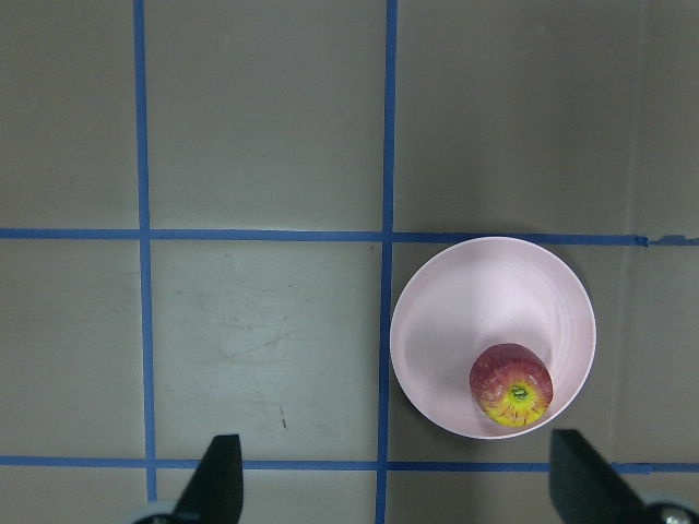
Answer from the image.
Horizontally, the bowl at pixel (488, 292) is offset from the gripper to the right.
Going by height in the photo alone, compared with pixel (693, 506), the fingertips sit higher.
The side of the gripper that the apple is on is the right.
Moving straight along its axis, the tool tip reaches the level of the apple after 279mm.
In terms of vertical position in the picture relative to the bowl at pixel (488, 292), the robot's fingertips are further down.
